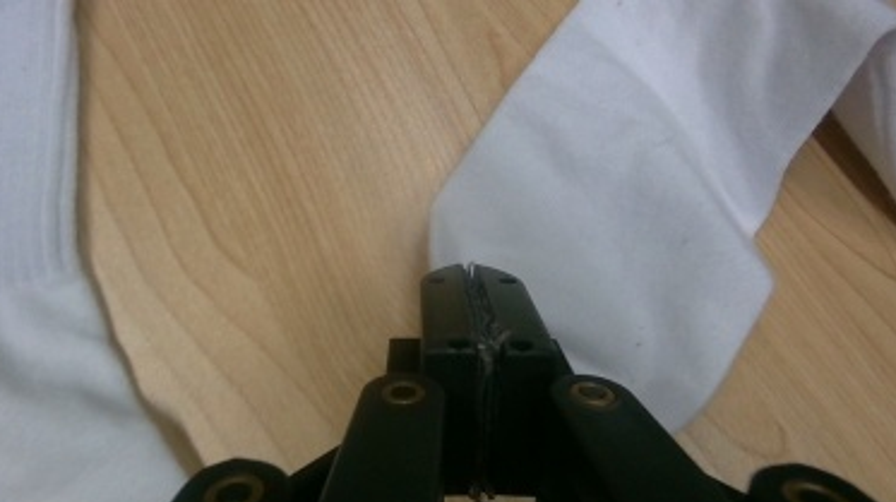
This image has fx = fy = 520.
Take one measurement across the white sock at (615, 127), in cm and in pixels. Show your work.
True span ≈ 7.9 cm
Edges: (522, 76), (768, 212)
Span in the image = √((768 − 522)² + (212 − 76)²) = 281 px
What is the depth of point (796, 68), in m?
0.133
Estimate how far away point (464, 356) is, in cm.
7.8
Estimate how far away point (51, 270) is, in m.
0.123
